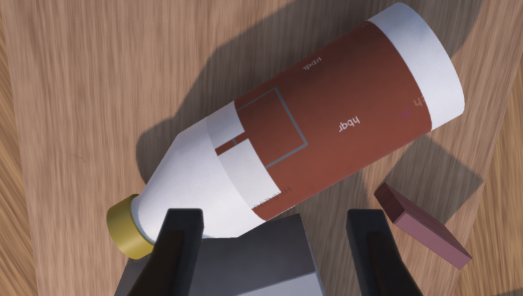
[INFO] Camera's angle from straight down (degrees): 21°
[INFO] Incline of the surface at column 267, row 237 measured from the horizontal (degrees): 90°
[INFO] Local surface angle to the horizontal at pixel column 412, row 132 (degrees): 36°
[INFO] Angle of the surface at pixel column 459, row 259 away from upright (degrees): 90°
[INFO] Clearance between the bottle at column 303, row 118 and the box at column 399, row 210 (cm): 3.4cm
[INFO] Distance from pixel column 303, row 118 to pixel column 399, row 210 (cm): 8.3cm
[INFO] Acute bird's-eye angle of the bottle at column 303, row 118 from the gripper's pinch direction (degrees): 30°
